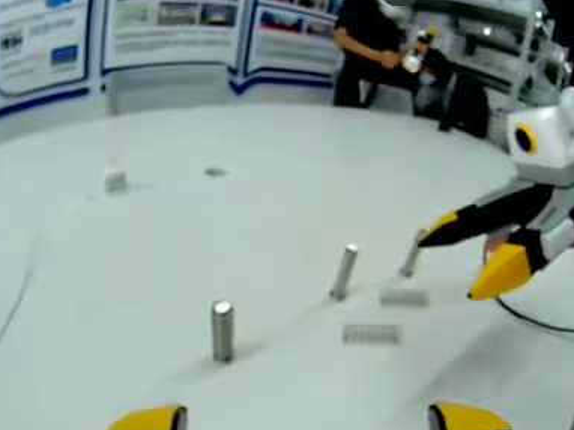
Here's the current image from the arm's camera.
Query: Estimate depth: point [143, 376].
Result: 198 mm
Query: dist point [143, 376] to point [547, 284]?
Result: 551 mm
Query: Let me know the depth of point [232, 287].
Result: 297 mm
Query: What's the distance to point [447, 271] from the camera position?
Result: 368 mm
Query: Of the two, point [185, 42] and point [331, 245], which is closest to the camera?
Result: point [331, 245]
